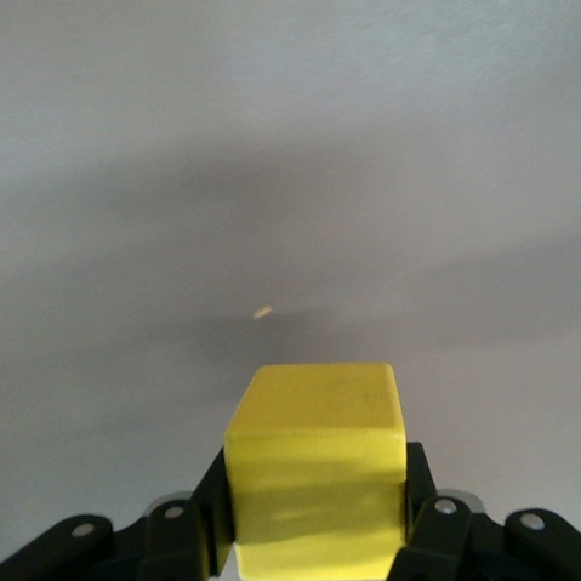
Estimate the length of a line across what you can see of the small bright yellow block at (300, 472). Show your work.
True size ≈ 4.8 cm
Edge pixels: (227, 472), (405, 472)
Size in pixels = 405 − 227 = 178 px
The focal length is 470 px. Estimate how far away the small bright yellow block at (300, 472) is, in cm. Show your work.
Depth = focal length × true size ÷ size in pixels = 470 × 4.8 ÷ 178 = 12.7 cm
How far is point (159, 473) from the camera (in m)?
0.309
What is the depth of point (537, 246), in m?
0.255
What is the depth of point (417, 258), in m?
0.256
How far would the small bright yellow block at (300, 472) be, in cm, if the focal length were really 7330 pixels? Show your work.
Depth = focal length × true size ÷ size in pixels = 7330 × 4.8 ÷ 178 = 197.7 cm
